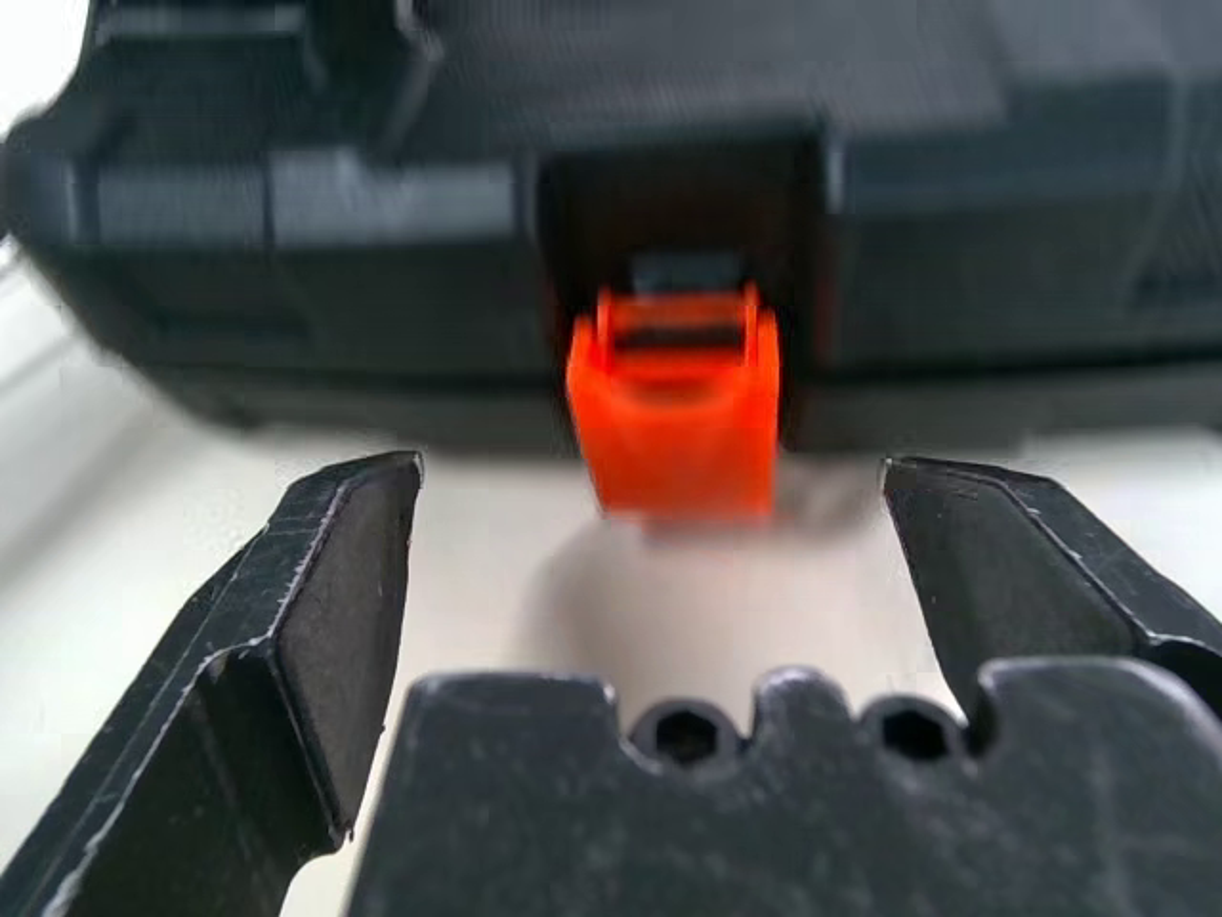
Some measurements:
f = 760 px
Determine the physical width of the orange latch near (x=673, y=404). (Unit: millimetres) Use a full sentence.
The orange latch near (x=673, y=404) is approximately 26 mm in width.

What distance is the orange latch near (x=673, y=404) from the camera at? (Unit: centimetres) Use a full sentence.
Along the camera's viewing axis, the orange latch near (x=673, y=404) is 9.5 cm out.

